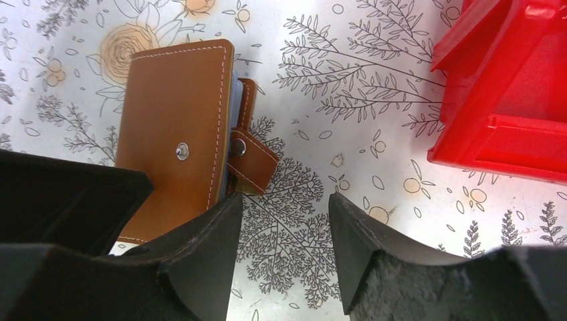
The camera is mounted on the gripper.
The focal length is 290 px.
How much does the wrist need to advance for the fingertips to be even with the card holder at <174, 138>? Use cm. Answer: 1.9 centimeters
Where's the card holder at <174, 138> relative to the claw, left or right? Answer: Left
